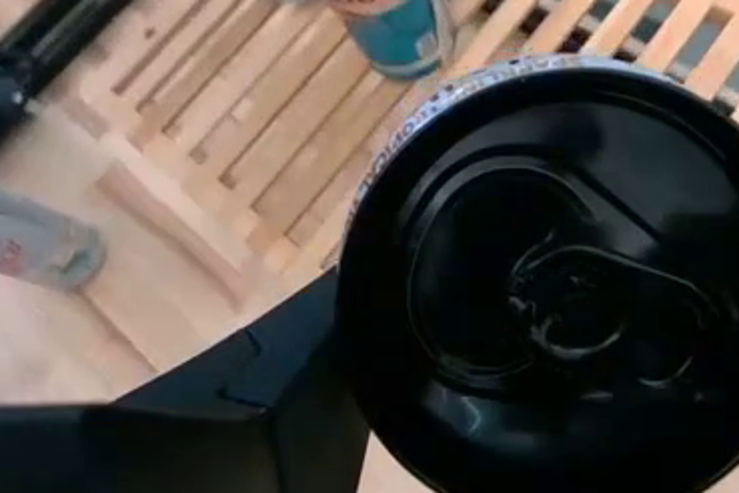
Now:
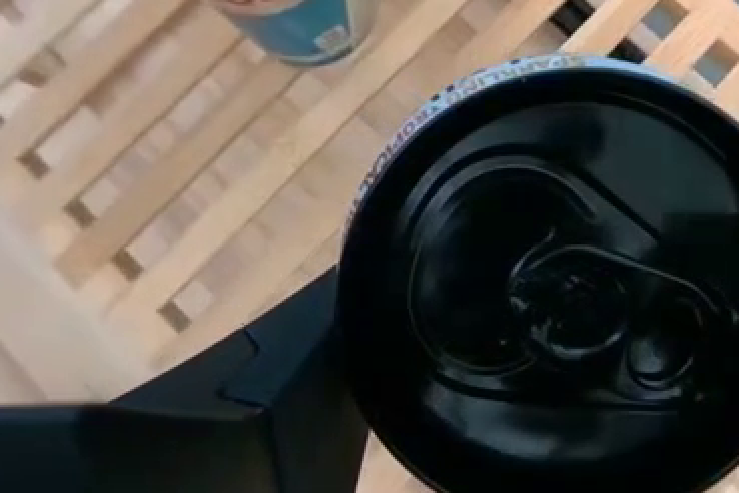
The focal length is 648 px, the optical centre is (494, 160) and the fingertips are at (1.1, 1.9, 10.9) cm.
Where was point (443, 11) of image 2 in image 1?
[506, 24]
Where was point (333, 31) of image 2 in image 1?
[427, 36]
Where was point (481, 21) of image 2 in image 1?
[534, 29]
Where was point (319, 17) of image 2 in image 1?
[416, 19]
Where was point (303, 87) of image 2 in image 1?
[409, 98]
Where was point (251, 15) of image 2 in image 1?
[373, 14]
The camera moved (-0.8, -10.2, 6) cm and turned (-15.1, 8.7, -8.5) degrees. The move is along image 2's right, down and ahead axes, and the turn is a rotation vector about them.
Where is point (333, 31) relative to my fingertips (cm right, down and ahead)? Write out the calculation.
Match in image 1: (427, 36)
Lens distortion: small
Without the rotation = (427, 36) rotated by (15.1, -8.7, 8.5) degrees = (349, -179)
Shift in y = -179 - 31 = -210 px
Pixels from centre = -179 - 160 = -339 px
Depth = (focal length · move down - pixels from centre · move ahead) / shift = (648 · (-10.2) - (-339) · 6) / (-210) = (-6609.6 - (-2034)) / (-210) = -4575.6 / (-210) = 21.8 cm
Right of the camera = (x - centre x) · depth / focal length = (333 - 494) · 21.8 / 648 = -5.4 cm
Down from the camera = (y - centre y) · depth / focal length = (31 - 160) · 21.8 / 648 = -4.3 cm
Offset = (right, down, depth) - fingertips = (-5.4, -4.3, 21.8) - (1.1, 1.9, 10.9) = (-6.5, -6.2, 10.9) cm
Would closing now pinch that exact spot? no
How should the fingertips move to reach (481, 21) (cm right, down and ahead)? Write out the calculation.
Match in image 1: (534, 29)
Lens distortion: small
Without the rotation = (534, 29) rotated by (15.1, -8.7, 8.5) degrees = (469, -162)
Shift in y = -162 - 21 = -183 px
Pixels from centre = -162 - 160 = -322 px
Depth = (focal length · move down - pixels from centre · move ahead) / shift = (648 · (-10.2) - (-322) · 6) / (-183) = (-6609.6 - (-1932)) / (-183) = -4677.6 / (-183) = 25.6 cm
Right of the camera = (x - centre x) · depth / focal length = (481 - 494) · 25.6 / 648 = -0.5 cm
Down from the camera = (y - centre y) · depth / focal length = (21 - 160) · 25.6 / 648 = -5.5 cm
Offset = (right, down, depth) - fingertips = (-0.5, -5.5, 25.6) - (1.1, 1.9, 10.9) = (-1.6, -7.4, 14.7) cm
Would closing now pinch that exact spot? no
